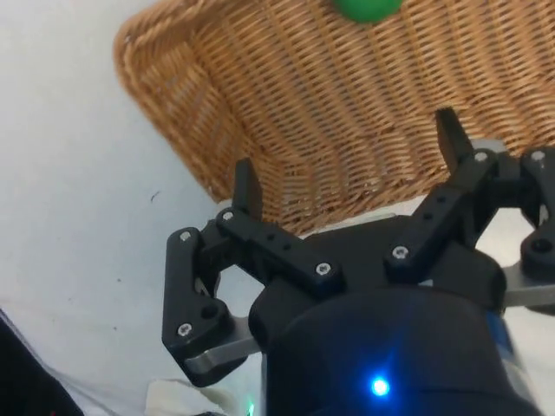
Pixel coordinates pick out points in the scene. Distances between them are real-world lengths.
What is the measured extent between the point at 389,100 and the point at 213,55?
0.412 ft

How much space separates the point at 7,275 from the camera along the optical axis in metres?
0.561

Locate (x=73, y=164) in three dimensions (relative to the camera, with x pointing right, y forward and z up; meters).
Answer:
(-0.175, 0.451, 0.045)

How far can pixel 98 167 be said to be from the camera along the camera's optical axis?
17.75 inches

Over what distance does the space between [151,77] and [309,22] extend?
0.106m

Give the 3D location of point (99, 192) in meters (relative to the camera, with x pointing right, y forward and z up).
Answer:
(-0.160, 0.471, 0.022)

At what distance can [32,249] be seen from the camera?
1.733 ft

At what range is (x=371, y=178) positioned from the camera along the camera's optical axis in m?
0.382

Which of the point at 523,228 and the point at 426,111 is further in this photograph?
the point at 523,228

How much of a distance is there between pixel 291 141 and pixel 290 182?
0.034 m

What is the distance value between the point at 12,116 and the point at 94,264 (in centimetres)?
17.3

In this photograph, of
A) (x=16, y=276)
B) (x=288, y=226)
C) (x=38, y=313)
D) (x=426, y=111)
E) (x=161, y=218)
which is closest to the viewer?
(x=426, y=111)

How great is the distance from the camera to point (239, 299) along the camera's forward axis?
0.553 meters

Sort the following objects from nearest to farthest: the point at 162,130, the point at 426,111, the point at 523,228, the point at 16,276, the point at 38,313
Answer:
1. the point at 162,130
2. the point at 426,111
3. the point at 523,228
4. the point at 16,276
5. the point at 38,313

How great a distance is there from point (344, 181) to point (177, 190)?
0.503ft

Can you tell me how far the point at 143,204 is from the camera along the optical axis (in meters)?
0.475

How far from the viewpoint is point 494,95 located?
0.362 meters

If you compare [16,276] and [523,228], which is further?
[16,276]

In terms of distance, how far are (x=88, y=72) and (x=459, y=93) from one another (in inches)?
10.48

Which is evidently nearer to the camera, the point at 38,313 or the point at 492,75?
the point at 492,75

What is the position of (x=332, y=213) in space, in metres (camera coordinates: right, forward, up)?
(0.040, 0.389, 0.003)

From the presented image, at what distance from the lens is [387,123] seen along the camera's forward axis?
38.4 centimetres

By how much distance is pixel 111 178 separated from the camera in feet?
1.504
